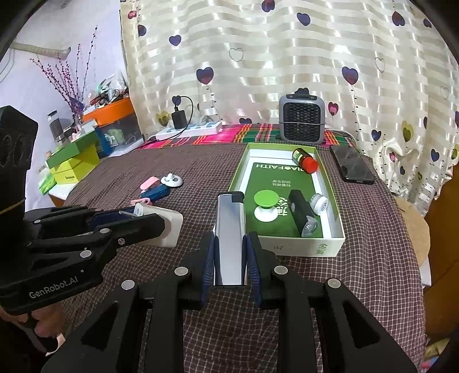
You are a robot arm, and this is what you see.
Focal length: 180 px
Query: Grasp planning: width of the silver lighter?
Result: 19 millimetres
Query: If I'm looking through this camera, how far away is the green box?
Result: 160 millimetres
